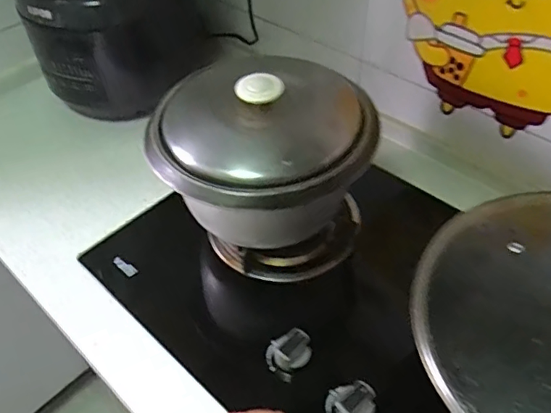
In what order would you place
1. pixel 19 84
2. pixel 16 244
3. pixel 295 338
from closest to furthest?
pixel 295 338 < pixel 16 244 < pixel 19 84

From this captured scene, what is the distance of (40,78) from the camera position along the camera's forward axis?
40.77 inches

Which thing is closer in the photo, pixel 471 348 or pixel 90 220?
pixel 471 348

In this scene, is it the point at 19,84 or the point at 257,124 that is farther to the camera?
the point at 19,84

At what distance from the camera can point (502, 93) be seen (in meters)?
0.70

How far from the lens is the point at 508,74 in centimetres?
68.4

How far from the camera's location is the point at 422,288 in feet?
1.60

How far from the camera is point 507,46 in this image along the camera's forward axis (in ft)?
2.19

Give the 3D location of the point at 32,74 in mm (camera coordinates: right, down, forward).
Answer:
(-486, -265, 1021)

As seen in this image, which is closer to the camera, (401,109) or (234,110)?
(234,110)

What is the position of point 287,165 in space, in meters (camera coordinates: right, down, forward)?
(0.013, -0.045, 0.560)

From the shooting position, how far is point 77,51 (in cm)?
84.9

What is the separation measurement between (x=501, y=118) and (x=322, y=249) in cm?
31.9

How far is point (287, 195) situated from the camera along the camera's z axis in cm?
53.8

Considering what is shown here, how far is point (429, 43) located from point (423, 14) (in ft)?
0.14

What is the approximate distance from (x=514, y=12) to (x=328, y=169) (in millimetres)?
326

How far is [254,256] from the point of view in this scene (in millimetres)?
681

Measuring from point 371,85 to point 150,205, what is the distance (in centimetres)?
53.9

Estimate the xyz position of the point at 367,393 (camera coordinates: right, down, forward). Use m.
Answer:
(0.098, 0.200, 0.546)

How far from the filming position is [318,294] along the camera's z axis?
0.86 meters

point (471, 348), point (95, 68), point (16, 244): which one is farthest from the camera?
point (95, 68)

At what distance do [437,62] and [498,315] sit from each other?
1.220ft

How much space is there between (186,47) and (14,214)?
0.46m
